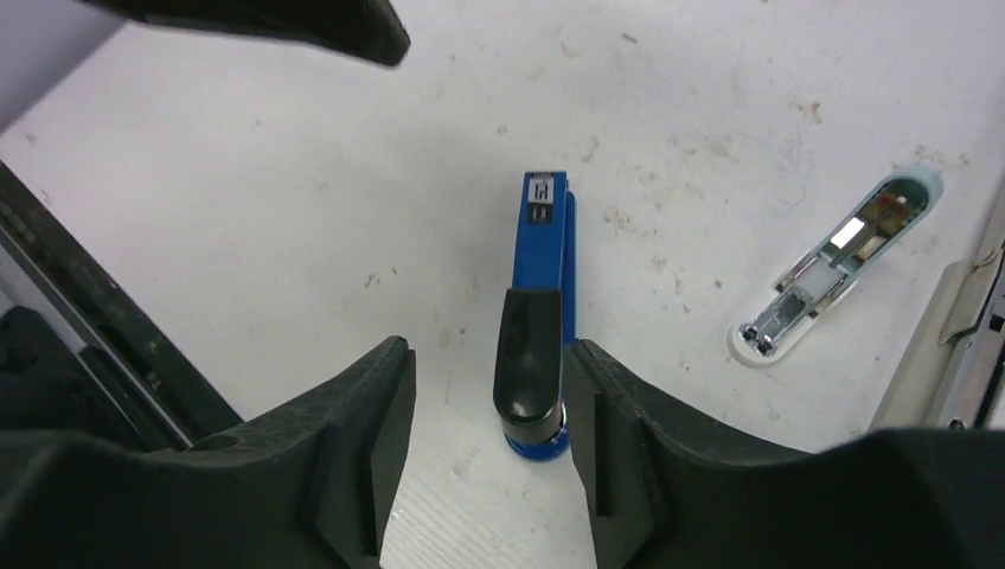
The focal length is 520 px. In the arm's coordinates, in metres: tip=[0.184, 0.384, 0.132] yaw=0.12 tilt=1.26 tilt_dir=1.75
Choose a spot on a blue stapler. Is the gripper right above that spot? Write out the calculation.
Blue stapler: at (538, 307)
Where the gripper would land: (519, 388)
Error right in the image ≈ 0.008 m
Error up in the image ≈ 0.037 m
Image right, in the arm's axes = (cos(yaw), sin(yaw)) = (cos(0.12), sin(0.12)) = (0.993, 0.120)
Image up, in the arm's axes = (-sin(yaw), cos(yaw)) = (-0.120, 0.993)
Move = error right × image right + error up × image up = 0.008 × (0.993, 0.120) + 0.037 × (-0.120, 0.993) = (0.004, 0.038) m
New position = tip + move = (0.184, 0.384) + (0.004, 0.038) = (0.188, 0.422) m
Distance to move = √(0.004² + 0.038²) = 0.038 m
Lined up (within 0.02 m)? 0.038 ≥ 0.02, so no
